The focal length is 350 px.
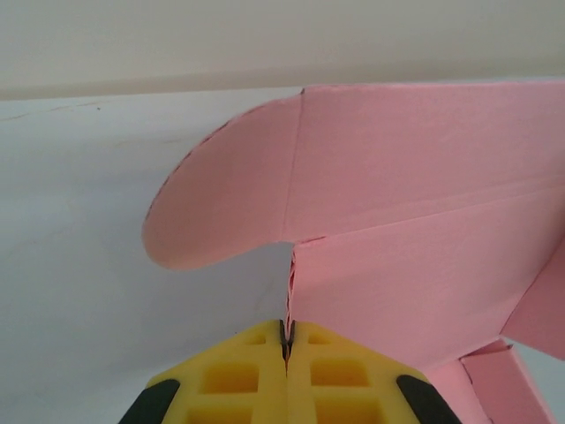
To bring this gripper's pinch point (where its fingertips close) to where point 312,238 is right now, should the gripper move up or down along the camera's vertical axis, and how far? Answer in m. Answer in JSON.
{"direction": "up", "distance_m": 0.028}

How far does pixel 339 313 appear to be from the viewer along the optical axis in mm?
115

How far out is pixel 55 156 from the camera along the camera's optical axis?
0.280 meters

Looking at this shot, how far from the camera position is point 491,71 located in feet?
1.618

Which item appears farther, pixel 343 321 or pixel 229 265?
pixel 229 265

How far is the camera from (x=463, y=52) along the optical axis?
44.8 centimetres

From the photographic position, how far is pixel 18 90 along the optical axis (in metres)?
0.309

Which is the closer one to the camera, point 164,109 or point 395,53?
point 164,109

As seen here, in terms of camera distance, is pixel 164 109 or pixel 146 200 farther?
pixel 164 109

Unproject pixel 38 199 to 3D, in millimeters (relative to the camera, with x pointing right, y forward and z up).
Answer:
(-182, 255, 9)

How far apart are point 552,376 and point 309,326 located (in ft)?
0.843

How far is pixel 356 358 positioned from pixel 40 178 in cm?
28.7

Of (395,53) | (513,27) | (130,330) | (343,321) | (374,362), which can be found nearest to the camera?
(374,362)

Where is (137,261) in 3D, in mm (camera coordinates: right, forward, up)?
(-101, 240, -35)

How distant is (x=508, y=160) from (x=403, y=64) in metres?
0.369

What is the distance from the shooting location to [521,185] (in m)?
0.122

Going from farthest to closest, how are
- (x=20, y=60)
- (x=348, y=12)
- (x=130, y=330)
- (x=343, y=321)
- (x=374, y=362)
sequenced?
(x=348, y=12)
(x=20, y=60)
(x=130, y=330)
(x=343, y=321)
(x=374, y=362)

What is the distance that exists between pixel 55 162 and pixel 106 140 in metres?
0.044

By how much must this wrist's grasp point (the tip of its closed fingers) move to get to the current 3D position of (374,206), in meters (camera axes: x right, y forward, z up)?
(0.023, 0.000, 0.036)

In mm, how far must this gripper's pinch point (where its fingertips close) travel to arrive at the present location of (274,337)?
15

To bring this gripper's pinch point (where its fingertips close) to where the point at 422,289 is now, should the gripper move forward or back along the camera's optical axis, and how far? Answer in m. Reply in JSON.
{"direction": "forward", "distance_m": 0.036}

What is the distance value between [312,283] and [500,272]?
0.327 feet

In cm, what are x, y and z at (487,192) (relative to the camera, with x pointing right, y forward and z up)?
(6.8, 11.5, 0.6)

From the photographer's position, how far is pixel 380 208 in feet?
0.313

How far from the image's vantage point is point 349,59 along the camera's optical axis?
399 mm

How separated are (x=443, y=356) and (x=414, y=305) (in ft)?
0.220

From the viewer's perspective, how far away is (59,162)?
0.909 feet
